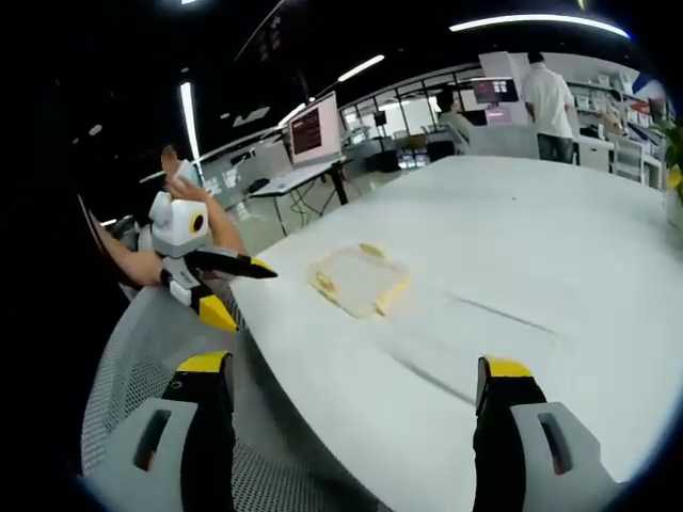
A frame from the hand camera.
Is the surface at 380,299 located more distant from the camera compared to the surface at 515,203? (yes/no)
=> No.
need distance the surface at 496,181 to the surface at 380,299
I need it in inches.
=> The distance is about 22.8 inches.
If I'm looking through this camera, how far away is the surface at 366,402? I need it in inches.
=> Depth: 7.2 inches.
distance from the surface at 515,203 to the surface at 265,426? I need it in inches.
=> About 24.4 inches.
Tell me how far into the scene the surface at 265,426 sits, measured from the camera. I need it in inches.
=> Close to 6.9 inches.
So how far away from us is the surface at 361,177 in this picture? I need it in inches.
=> Roughly 187.9 inches from the viewpoint.
